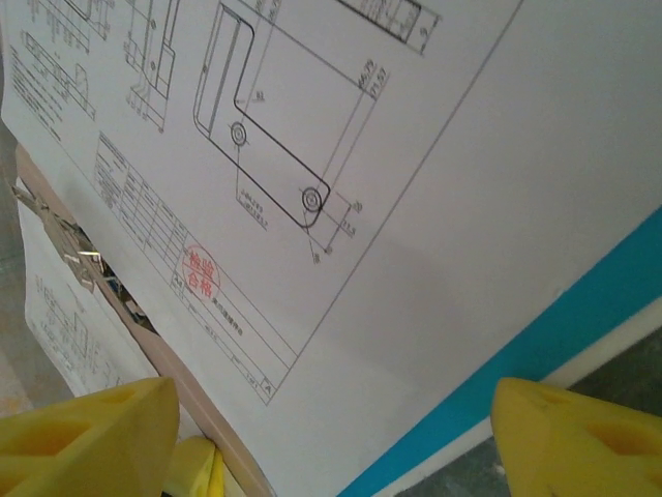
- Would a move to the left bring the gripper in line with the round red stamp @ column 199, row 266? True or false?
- True.
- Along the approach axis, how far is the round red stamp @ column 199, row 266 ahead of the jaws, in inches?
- 3.3 in.
